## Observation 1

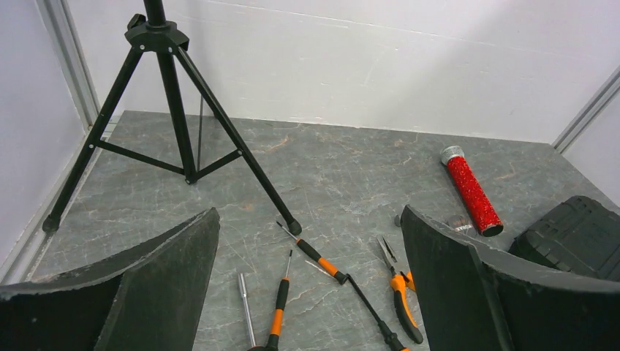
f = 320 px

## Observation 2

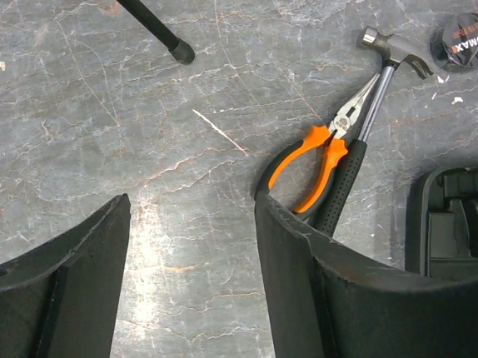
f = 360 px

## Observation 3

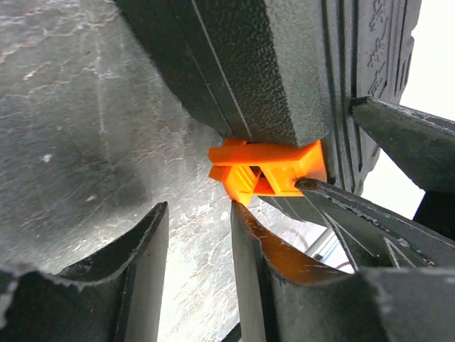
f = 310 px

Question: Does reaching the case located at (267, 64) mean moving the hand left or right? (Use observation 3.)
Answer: Right for the case located at (267, 64).

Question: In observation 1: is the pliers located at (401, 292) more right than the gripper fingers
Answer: yes

